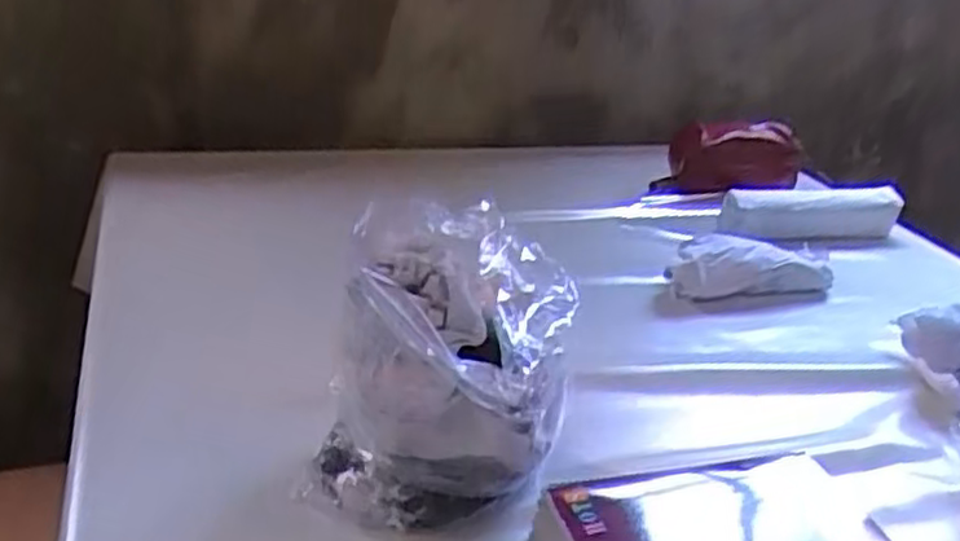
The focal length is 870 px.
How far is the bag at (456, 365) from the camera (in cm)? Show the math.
Edges: (482, 198), (418, 530)
Physical size ≈ 27.1 cm
Size in pixels = √((482 − 418)² + (530 − 198)²) = 338 px
Depth = focal length × physical size / size in pixels = 870 × 27.1 / 338 = 69.8 cm
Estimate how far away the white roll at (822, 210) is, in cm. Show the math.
Edges: (718, 215), (901, 211)
Physical size ≈ 28.1 cm
Size in pixels = √((901 − 718)² + (215 − 211)²) = 183 px
Depth = focal length × physical size / size in pixels = 870 × 28.1 / 183 = 133.6 cm
